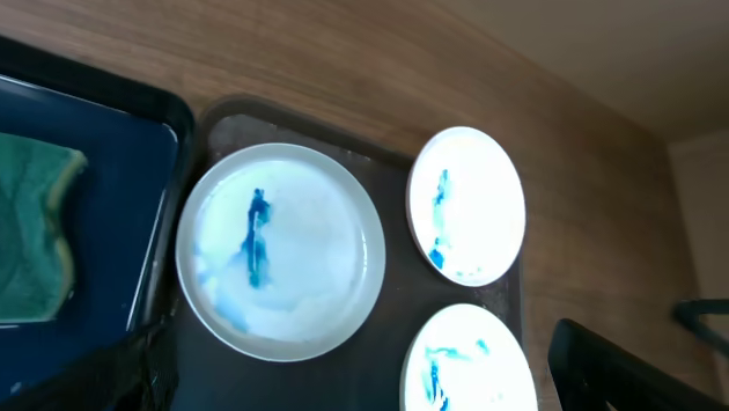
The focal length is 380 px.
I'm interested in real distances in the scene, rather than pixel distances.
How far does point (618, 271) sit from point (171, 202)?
0.69 meters

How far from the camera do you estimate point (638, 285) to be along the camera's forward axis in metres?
0.66

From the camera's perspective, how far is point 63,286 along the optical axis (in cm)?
23.1

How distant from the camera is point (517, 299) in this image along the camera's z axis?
482 millimetres

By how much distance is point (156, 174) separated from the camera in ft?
0.97

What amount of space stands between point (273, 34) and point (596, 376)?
0.41m

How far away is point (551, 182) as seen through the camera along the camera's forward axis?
1.954ft

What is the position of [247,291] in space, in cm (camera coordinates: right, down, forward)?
(-9.8, 7.1, 31.1)

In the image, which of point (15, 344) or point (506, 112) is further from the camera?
point (506, 112)

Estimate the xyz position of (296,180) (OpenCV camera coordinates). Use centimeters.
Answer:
(-6.4, -2.4, 35.6)

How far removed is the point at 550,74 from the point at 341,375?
630 millimetres

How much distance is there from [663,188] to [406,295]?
2.501ft

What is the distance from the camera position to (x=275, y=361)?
0.30 metres

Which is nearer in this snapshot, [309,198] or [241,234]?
[241,234]

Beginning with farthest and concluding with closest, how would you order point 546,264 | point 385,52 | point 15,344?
point 546,264, point 385,52, point 15,344

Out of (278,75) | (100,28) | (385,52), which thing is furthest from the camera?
(385,52)

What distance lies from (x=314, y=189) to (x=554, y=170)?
1.428ft

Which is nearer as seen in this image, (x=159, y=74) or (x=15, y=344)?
(x=15, y=344)

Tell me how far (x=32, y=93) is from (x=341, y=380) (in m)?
0.33

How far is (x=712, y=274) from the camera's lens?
783 mm

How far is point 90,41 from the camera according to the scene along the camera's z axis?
0.981ft

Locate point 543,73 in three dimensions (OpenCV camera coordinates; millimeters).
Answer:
(319, -235, 668)

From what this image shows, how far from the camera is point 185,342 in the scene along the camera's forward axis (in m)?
0.28
